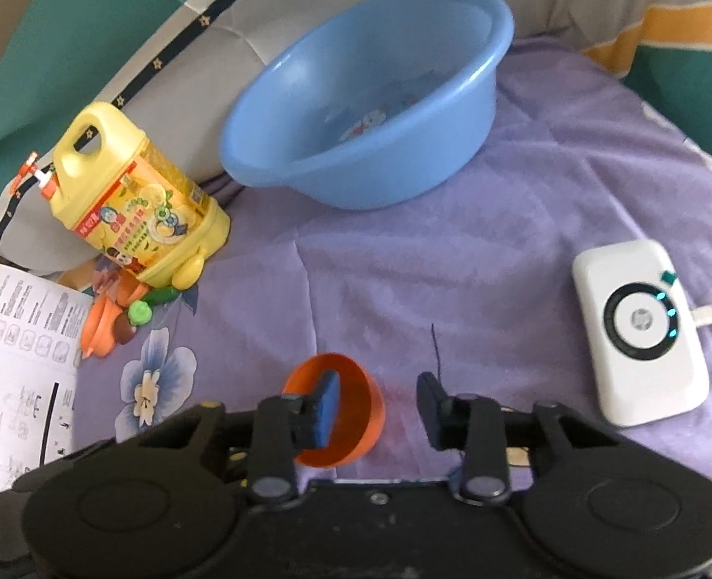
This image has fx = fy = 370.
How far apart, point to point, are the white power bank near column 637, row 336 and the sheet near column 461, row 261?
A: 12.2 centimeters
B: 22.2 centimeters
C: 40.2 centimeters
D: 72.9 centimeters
A: 12.2 centimeters
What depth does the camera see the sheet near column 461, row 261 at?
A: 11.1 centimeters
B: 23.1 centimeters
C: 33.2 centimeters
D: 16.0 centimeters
B: 23.1 centimeters
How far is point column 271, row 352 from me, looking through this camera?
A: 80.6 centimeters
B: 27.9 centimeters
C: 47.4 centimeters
B: 27.9 centimeters
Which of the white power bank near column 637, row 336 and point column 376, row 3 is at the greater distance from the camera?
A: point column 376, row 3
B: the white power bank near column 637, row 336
A: point column 376, row 3
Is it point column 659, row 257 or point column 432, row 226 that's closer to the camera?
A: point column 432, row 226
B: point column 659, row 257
B: point column 659, row 257
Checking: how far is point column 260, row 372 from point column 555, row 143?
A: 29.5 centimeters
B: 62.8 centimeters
A: 29.5 centimeters
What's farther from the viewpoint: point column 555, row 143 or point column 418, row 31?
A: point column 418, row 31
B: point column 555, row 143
A: point column 418, row 31
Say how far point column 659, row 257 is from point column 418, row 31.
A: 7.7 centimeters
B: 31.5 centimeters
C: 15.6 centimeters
B: 31.5 centimeters
